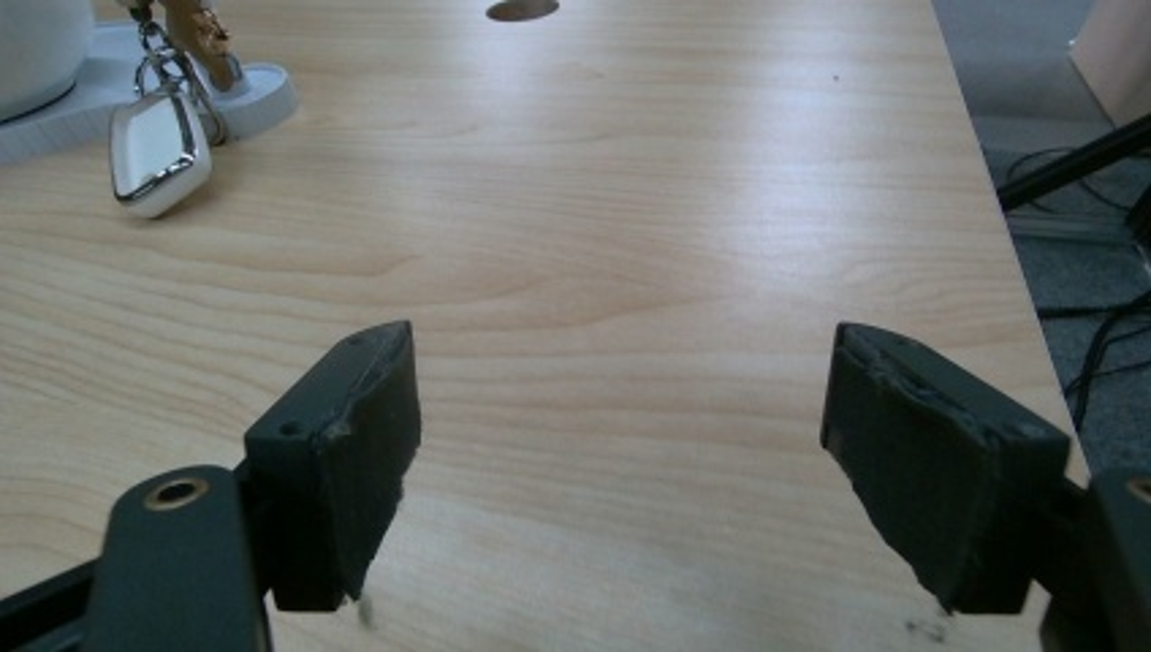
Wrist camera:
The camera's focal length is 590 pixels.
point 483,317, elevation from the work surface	0.0 cm.
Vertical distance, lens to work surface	13.1 cm.
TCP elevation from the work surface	4.6 cm.
